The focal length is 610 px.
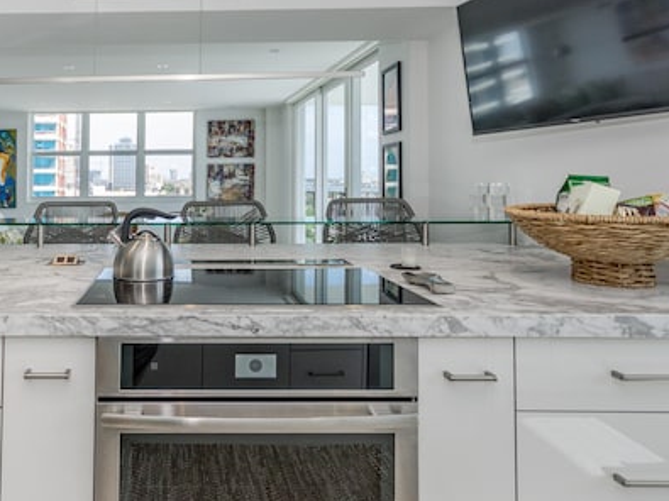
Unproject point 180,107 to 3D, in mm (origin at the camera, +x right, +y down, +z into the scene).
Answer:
(-2379, -2196, 9252)

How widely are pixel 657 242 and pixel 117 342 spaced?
3.53 ft

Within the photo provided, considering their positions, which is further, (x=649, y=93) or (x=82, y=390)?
(x=649, y=93)

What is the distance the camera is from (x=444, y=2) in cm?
360

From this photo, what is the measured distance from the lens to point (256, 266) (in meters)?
1.74

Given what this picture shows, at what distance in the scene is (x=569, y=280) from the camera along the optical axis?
1497 millimetres

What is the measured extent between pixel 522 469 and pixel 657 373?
0.28 metres

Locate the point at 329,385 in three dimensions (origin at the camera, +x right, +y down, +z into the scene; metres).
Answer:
(-0.01, 0.23, 1.05)

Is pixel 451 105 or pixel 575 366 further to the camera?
pixel 451 105

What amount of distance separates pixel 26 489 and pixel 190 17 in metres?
3.26

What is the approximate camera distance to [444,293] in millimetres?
1257

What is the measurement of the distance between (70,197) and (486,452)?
9.80 metres

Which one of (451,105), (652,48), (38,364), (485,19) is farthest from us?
(451,105)

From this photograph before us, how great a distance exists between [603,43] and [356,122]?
397cm

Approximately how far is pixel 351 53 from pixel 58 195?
19.8ft

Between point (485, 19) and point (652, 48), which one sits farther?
point (485, 19)

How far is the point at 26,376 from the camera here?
3.24 feet

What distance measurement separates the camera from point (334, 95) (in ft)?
22.4

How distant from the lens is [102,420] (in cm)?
100

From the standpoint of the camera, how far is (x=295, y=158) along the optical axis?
27.6ft

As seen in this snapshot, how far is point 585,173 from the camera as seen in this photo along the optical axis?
242 cm

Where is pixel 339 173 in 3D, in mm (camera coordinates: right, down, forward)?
(43, -839, 6685)

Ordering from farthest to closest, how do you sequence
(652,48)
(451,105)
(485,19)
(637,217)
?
(451,105) → (485,19) → (652,48) → (637,217)
